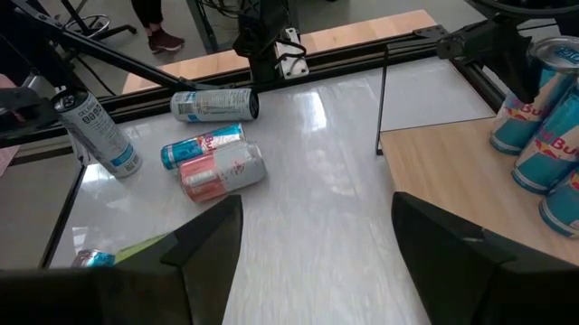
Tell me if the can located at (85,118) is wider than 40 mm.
Yes.
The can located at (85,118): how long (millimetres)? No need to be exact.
158 mm.
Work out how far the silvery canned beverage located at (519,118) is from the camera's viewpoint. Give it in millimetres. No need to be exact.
332 mm.
